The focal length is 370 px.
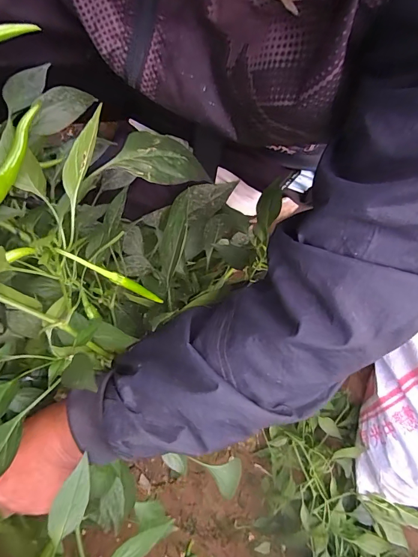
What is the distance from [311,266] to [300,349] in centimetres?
5.1

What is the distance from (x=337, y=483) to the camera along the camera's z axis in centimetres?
70.1

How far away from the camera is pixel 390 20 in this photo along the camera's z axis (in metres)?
0.163

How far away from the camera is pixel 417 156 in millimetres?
173

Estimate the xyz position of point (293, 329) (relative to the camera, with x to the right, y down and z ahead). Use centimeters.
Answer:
(5.1, 3.1, 22.2)

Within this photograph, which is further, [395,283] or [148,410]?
[148,410]

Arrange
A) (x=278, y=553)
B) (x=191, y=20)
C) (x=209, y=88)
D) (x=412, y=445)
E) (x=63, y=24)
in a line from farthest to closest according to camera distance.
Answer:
1. (x=278, y=553)
2. (x=412, y=445)
3. (x=63, y=24)
4. (x=209, y=88)
5. (x=191, y=20)

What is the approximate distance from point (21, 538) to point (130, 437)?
0.659 feet

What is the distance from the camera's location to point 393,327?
0.208m

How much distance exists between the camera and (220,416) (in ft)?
0.845

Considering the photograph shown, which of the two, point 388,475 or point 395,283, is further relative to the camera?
point 388,475

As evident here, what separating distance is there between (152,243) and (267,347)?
22.9 centimetres

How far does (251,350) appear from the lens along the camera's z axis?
0.242m

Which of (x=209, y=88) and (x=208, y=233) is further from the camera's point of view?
(x=208, y=233)

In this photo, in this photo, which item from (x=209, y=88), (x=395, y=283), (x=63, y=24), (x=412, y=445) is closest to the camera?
(x=395, y=283)

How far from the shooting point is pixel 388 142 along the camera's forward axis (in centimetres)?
18.2

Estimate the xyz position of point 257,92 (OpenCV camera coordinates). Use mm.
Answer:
(33, -126, 250)

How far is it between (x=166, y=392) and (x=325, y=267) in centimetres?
14.7

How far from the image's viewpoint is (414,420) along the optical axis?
21.72 inches

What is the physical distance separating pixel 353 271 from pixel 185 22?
0.744 ft

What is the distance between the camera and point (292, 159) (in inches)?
17.32

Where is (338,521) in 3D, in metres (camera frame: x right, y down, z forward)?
(0.232, 0.435, 0.659)

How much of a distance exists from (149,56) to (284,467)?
0.736 metres
